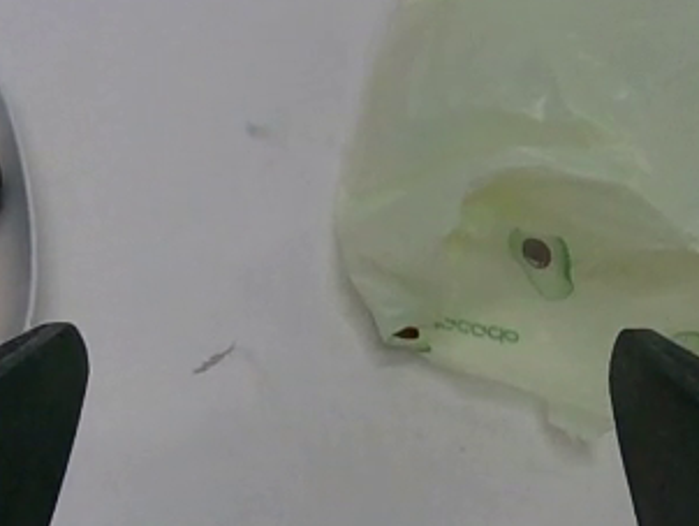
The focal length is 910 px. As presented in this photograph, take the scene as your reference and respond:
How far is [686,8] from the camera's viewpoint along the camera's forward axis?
0.547m

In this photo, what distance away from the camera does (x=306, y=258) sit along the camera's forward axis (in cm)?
55.3

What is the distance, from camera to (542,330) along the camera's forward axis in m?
0.554

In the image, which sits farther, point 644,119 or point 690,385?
point 644,119

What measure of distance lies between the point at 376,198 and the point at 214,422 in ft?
0.533

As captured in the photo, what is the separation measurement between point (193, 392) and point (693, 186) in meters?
0.290

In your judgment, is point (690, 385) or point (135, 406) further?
point (135, 406)

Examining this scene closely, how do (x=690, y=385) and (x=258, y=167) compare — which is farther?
(x=258, y=167)

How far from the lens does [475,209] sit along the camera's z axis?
50.9 centimetres

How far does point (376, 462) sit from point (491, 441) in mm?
69

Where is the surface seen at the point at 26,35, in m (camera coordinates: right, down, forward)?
(-0.216, -0.152, 0.609)

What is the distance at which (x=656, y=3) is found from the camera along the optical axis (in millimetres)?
550

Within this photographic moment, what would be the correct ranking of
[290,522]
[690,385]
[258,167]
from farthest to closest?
[258,167] > [290,522] > [690,385]

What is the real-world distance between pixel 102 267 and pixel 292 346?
0.386 ft

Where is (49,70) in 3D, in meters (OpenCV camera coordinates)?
(-0.196, -0.126, 0.596)

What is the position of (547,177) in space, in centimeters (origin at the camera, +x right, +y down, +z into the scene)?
(10.4, -4.5, 46.8)

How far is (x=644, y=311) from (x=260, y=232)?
0.830 ft

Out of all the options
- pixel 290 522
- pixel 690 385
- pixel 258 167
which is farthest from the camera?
pixel 258 167

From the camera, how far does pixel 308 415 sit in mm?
497

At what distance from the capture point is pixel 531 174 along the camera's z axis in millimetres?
470

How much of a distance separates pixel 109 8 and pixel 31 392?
1.837 ft

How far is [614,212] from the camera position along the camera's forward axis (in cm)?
47.0

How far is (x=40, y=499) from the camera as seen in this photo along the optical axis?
13.4cm
